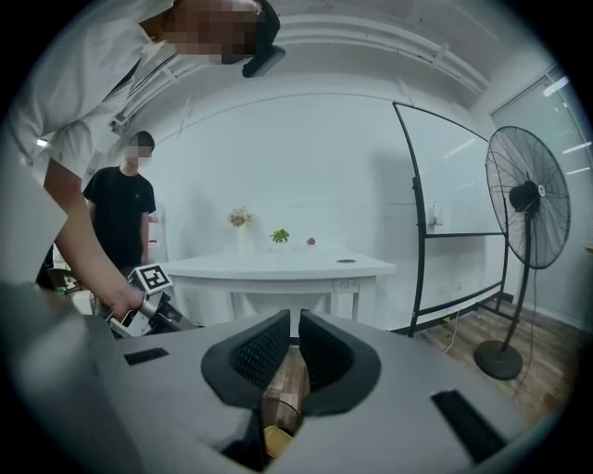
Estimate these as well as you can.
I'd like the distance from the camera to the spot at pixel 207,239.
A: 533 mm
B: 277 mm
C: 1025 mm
C
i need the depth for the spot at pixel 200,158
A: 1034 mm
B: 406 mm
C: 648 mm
A
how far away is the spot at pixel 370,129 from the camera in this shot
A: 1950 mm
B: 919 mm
B
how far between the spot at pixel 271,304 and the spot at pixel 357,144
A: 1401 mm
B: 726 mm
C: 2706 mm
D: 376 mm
A
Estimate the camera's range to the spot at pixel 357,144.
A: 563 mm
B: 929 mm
B
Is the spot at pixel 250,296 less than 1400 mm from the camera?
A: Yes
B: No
A
